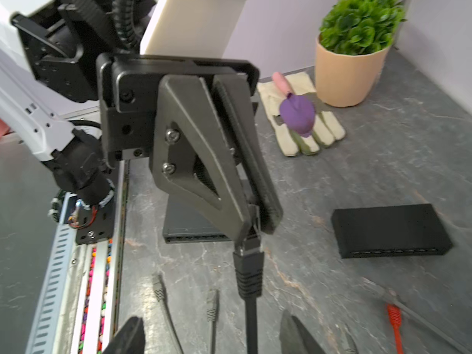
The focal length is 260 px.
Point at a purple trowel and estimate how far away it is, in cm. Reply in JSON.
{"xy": [296, 109], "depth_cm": 56.2}
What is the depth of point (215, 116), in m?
0.13
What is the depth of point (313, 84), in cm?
64.4
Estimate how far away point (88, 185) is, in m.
0.47
